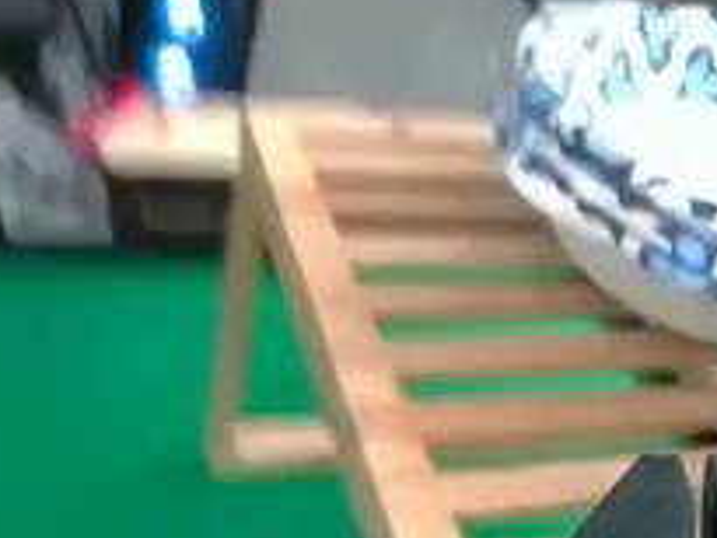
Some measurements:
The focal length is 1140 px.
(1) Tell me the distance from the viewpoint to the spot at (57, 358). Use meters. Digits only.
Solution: 0.571
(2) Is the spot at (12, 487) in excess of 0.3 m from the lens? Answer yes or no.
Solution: Yes.
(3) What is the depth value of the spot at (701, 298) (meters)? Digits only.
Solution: 0.323
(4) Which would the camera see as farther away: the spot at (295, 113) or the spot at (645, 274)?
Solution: spot at (295, 113)
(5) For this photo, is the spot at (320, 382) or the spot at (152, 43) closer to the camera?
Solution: spot at (320, 382)
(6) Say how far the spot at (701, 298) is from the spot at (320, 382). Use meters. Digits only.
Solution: 0.113
